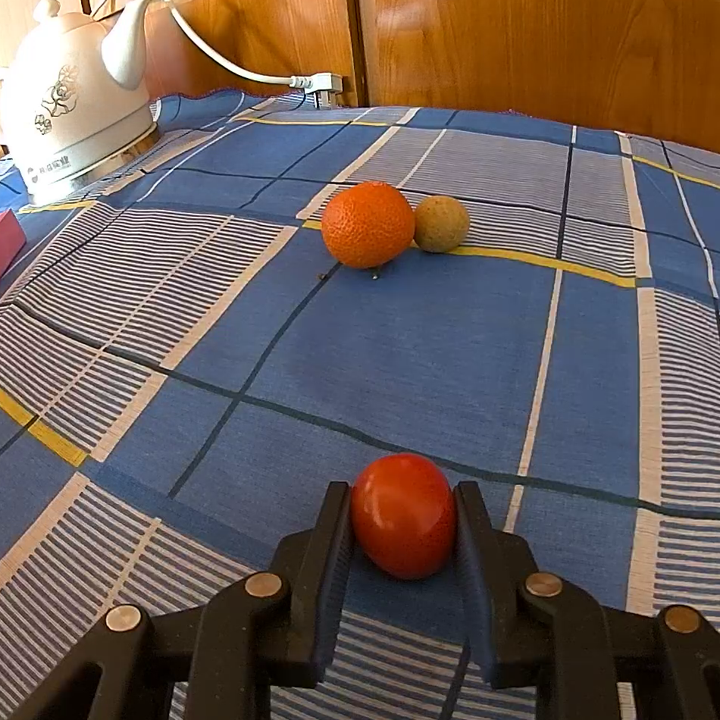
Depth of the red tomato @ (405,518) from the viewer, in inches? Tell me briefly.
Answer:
4 in, roughly.
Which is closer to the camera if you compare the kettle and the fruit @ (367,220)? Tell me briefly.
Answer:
the fruit
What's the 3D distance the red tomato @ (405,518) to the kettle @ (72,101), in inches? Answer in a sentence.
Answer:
They're about 16 in apart.
